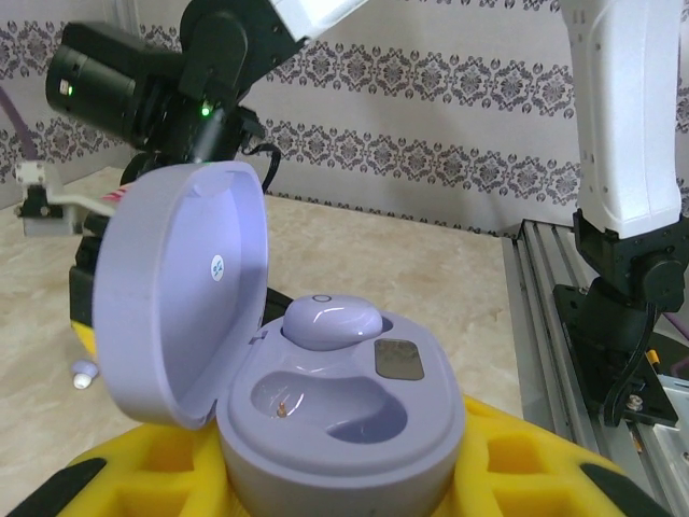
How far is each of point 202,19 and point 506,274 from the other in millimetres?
464

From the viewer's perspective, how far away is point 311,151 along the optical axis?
75.7 centimetres

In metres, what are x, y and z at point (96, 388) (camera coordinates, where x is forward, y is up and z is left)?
(0.341, -0.103, 0.196)

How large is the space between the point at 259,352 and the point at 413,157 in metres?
0.675

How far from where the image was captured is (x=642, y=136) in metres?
0.305

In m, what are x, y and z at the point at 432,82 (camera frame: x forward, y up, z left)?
(0.650, 0.277, -0.146)

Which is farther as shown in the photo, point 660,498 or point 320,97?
point 320,97

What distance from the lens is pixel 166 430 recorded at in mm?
69

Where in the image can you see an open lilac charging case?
(345,432)

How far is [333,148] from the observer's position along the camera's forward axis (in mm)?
744

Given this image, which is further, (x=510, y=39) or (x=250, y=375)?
(x=510, y=39)

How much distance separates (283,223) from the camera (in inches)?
24.88

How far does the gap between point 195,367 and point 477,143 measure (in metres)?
0.680

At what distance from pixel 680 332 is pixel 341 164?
20.97 inches

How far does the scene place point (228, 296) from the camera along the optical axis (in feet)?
0.313

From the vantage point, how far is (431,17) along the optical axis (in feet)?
2.002

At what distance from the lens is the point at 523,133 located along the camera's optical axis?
0.647m

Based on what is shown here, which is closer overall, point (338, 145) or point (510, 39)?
point (510, 39)
